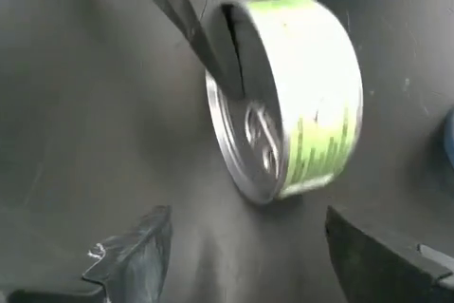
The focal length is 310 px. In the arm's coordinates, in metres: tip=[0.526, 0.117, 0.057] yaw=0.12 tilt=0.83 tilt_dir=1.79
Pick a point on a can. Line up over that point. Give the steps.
Can: pixel (289, 95)
Going straight down, the gripper lands at: (257, 251)
Error right in the image ≈ 0.013 m
Error up in the image ≈ 0.034 m
Image right, in the arm's axes = (cos(yaw), sin(yaw)) = (cos(0.12), sin(0.12)) = (0.993, 0.120)
Image up, in the arm's axes = (-sin(yaw), cos(yaw)) = (-0.120, 0.993)
Move = error right × image right + error up × image up = 0.013 × (0.993, 0.120) + 0.034 × (-0.120, 0.993) = (0.009, 0.035) m
Target = tip + move = (0.526, 0.117) + (0.009, 0.035) = (0.535, 0.152) m
Length of the move = √(0.009² + 0.035²) = 0.036 m
Lined up already (within 0.02 m)? 0.036 ≥ 0.02, so no
